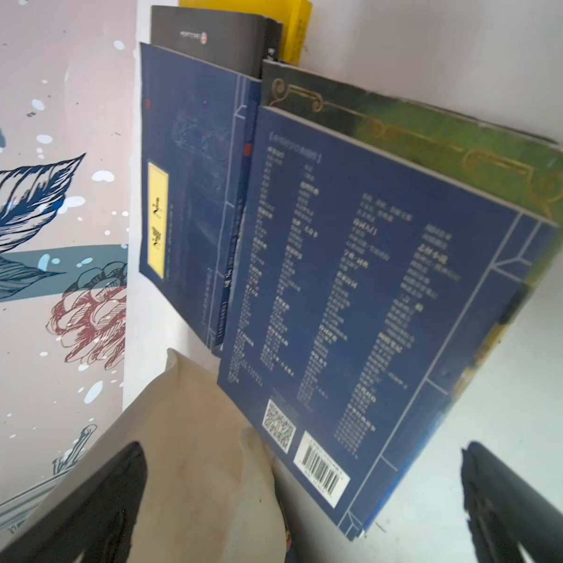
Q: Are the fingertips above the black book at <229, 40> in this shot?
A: No.
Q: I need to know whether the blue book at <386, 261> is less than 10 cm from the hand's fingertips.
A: yes
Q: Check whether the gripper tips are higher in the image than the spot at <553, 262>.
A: No.
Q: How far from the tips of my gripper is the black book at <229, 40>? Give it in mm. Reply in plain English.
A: Measured at the fingertips, my distance to the black book at <229, 40> is 209 mm.
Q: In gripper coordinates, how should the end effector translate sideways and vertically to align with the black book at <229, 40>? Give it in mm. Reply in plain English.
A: The alignment correction needed for the black book at <229, 40> in the end effector's frame is 46 mm to the left and 122 mm up.
